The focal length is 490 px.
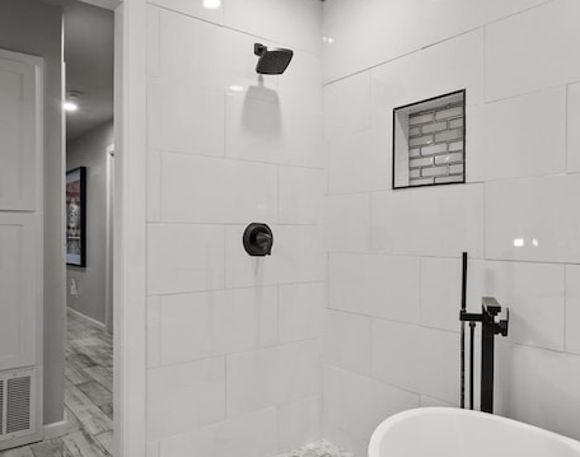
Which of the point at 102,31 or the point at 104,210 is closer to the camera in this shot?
the point at 102,31

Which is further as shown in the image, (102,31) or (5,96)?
(102,31)

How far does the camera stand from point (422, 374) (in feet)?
6.98

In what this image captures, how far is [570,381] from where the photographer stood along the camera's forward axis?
1.63 m

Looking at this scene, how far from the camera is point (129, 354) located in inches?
79.4

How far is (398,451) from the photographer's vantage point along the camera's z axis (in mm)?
1510

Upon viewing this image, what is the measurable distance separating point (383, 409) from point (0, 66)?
276 centimetres

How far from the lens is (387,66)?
7.73ft

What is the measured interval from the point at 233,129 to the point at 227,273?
26.7 inches

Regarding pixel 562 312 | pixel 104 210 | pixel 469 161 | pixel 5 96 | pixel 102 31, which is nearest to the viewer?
pixel 562 312

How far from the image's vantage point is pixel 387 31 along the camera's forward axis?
237cm

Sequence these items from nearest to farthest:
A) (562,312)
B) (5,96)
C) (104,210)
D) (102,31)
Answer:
(562,312) < (5,96) < (102,31) < (104,210)

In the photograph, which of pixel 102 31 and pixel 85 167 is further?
pixel 85 167

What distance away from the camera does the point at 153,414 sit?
6.83ft

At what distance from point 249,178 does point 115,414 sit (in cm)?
122

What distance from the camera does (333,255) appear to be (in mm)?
2623

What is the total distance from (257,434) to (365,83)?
1.83m

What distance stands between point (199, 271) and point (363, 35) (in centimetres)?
141

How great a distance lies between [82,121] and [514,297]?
230 inches

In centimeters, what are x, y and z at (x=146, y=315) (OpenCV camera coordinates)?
(-60, 37, 207)

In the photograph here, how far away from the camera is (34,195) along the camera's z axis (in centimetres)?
290

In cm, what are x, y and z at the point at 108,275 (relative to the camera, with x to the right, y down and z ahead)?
(-225, 59, 614)

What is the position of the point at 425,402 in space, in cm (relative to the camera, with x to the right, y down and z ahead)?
(60, 78, 212)
